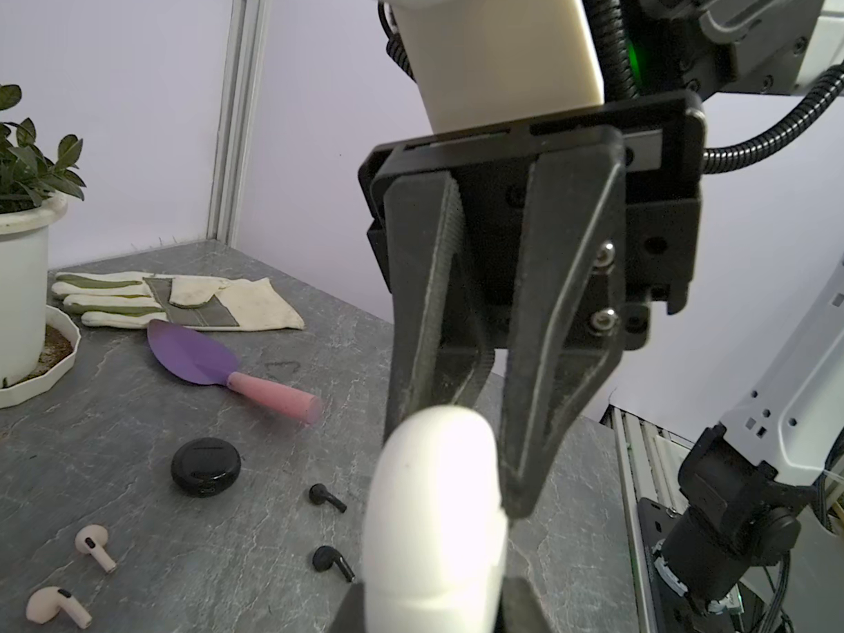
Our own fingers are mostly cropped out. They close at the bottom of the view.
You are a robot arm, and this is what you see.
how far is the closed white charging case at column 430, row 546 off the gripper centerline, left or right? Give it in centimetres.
right 0.1cm
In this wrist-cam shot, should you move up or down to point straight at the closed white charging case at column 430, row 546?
up
